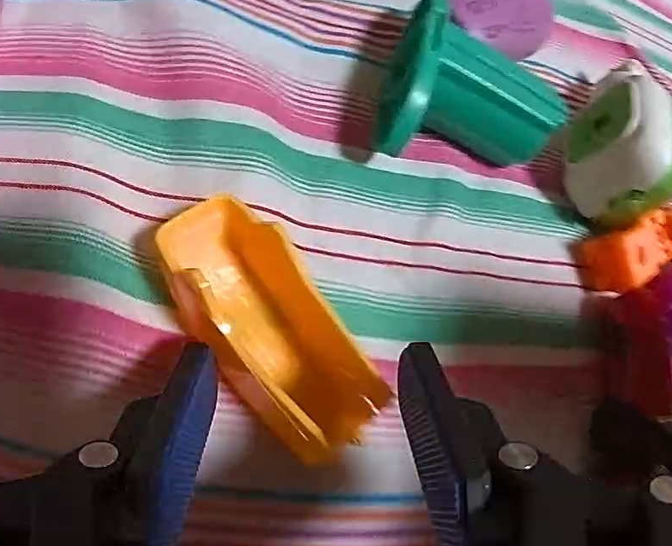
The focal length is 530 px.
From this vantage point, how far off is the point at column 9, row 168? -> 0.13 metres
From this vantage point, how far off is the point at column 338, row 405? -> 0.13 metres
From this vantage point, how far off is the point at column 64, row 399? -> 0.11 metres
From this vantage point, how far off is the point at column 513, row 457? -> 0.08 metres
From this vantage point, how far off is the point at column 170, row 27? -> 0.15 metres
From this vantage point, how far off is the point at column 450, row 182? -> 0.17 metres
